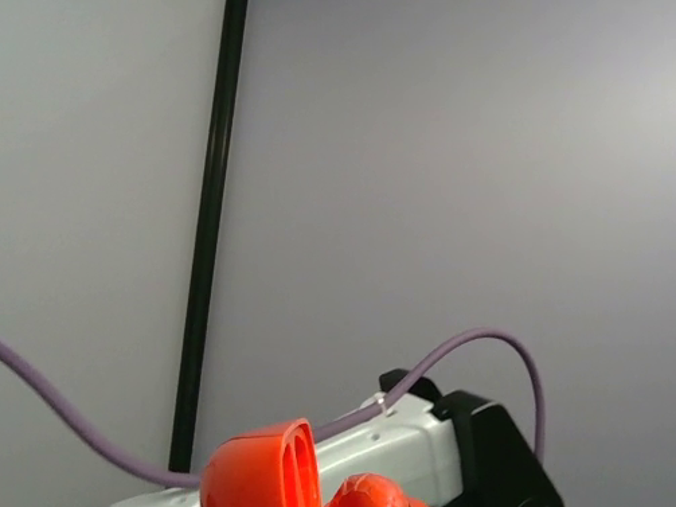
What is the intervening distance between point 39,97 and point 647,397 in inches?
35.49

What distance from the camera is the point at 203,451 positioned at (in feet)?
3.60

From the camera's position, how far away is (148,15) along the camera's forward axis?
94.9 cm

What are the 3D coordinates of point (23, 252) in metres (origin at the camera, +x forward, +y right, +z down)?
(0.805, -0.418, -0.001)

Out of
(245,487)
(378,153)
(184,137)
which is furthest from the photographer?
(184,137)

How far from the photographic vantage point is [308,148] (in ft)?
3.40

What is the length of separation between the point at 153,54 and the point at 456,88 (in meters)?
0.49

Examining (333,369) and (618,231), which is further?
(333,369)

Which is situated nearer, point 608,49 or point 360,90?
point 608,49

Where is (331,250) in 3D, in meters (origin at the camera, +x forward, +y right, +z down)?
(0.999, -0.010, -0.004)

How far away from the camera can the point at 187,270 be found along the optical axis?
1091mm

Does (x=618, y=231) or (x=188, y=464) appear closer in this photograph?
(x=618, y=231)

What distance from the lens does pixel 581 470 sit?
780 mm

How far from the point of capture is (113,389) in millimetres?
968

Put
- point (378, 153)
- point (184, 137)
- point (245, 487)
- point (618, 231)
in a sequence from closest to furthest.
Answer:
1. point (245, 487)
2. point (618, 231)
3. point (378, 153)
4. point (184, 137)

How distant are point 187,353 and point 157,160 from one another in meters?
0.35

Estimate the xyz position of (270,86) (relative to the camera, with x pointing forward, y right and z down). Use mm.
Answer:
(1087, -120, -303)

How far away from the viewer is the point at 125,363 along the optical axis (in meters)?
0.98

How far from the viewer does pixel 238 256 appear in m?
1.09

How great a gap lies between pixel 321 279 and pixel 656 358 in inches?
20.81

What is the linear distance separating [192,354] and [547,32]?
0.81 metres

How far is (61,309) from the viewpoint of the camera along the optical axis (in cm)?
86.7

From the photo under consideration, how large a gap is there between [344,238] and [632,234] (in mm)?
445
